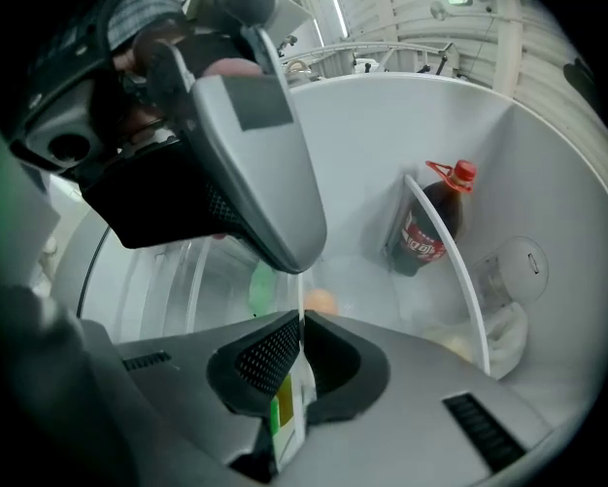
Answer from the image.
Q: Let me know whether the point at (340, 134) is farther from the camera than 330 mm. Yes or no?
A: no
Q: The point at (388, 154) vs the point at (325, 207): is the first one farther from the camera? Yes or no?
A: no
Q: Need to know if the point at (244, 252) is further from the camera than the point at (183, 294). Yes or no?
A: yes
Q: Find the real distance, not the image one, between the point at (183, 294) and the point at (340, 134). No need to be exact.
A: 314 mm
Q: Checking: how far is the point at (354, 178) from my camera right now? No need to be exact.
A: 206 mm
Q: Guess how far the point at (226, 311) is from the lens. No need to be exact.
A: 424 mm
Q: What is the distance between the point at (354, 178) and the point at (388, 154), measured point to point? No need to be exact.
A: 62 mm
